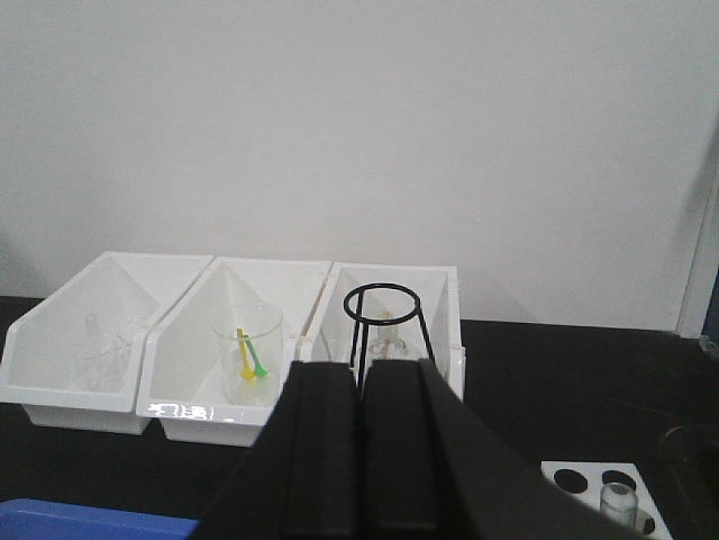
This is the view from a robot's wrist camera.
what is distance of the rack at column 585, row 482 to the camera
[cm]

Depth: 41.4 cm.

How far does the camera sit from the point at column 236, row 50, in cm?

The camera is 67.5 cm from the point at column 236, row 50.

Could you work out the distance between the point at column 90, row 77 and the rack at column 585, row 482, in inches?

~28.1 in

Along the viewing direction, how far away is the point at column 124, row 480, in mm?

The depth is 543 mm.

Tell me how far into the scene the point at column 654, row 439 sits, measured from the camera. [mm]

574 mm.

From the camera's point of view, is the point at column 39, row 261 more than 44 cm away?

yep

